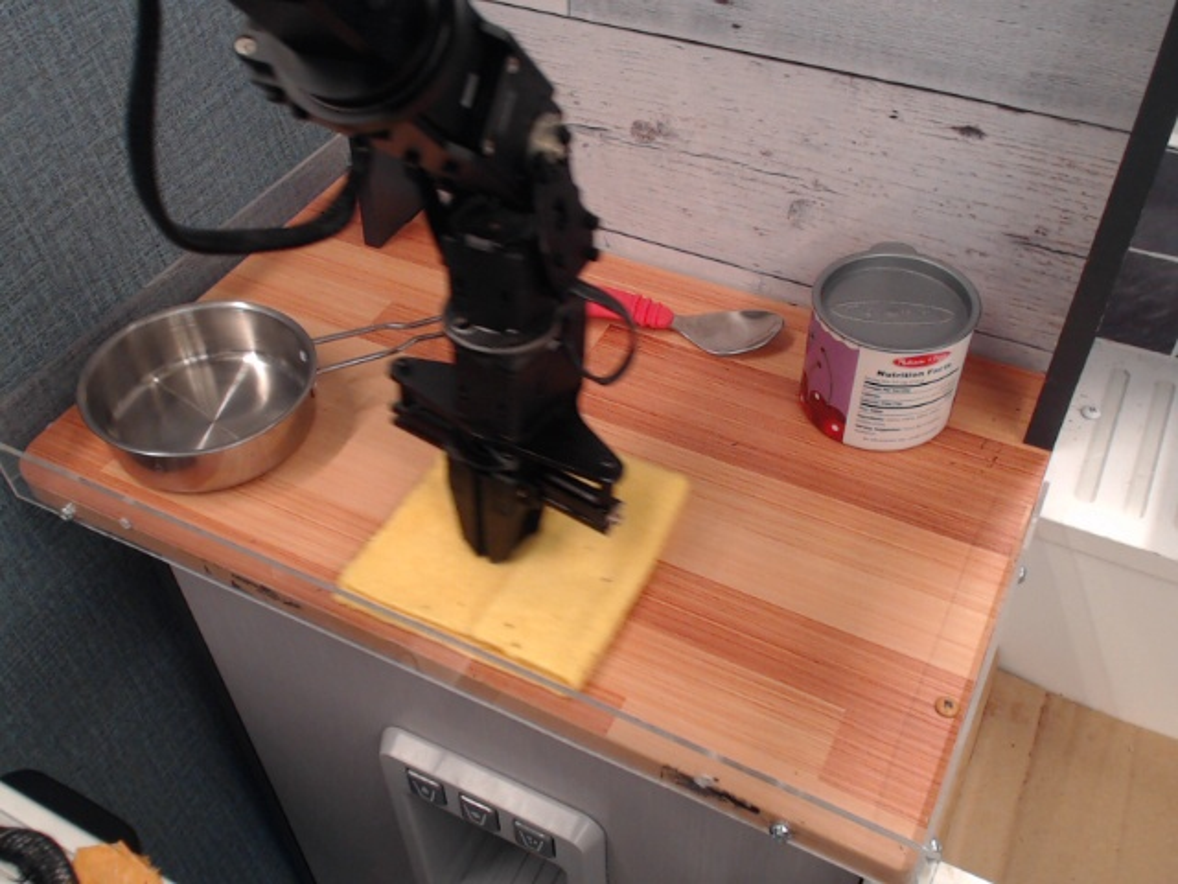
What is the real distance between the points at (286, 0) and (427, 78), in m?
0.04
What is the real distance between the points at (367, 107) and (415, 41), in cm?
1.9
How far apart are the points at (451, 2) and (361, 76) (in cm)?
2.6
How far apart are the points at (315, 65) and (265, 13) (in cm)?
2.5
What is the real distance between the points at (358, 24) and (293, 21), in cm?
1.7
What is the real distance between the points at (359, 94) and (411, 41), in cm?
1.9
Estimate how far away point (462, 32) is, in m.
0.24
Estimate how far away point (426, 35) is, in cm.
24.5
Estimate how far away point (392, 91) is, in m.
0.25
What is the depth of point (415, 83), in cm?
24.6
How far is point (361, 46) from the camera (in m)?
0.23
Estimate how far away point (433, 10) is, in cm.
24.4
